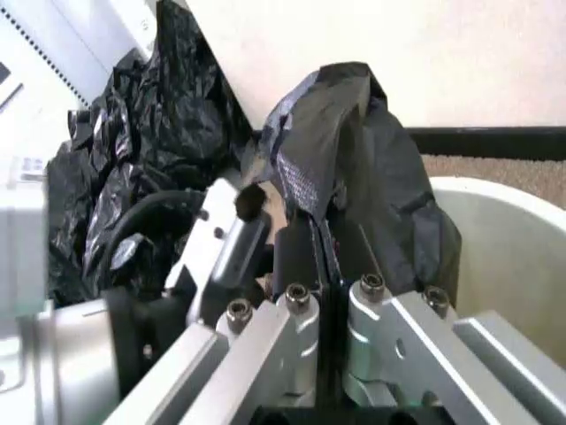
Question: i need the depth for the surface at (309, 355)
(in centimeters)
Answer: Close to 8.5 cm.

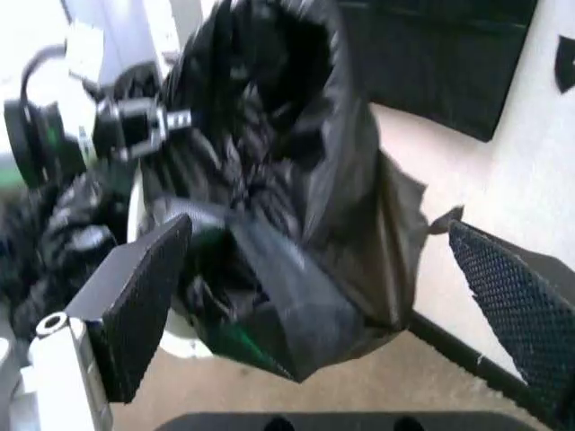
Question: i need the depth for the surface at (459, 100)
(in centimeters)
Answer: Close to 43.2 cm.

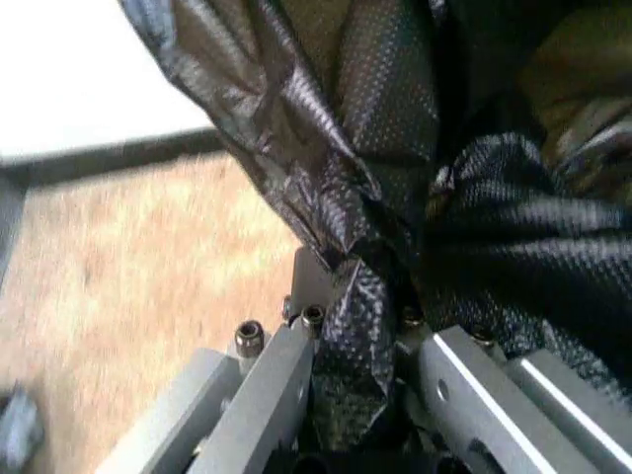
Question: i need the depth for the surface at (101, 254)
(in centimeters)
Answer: Close to 49.9 cm.

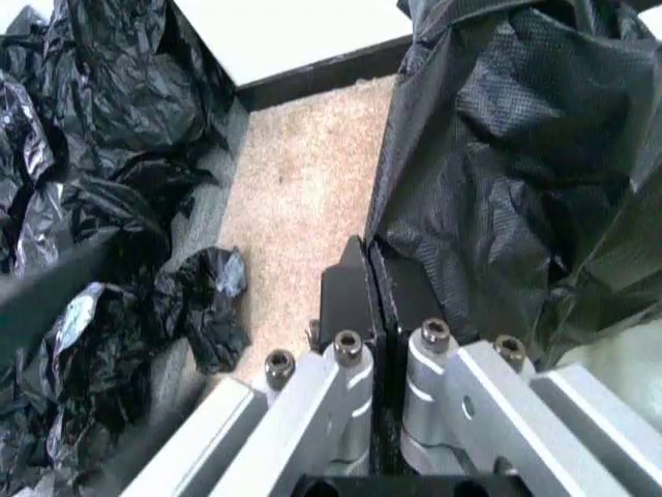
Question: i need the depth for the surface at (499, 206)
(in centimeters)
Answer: Close to 13.3 cm.

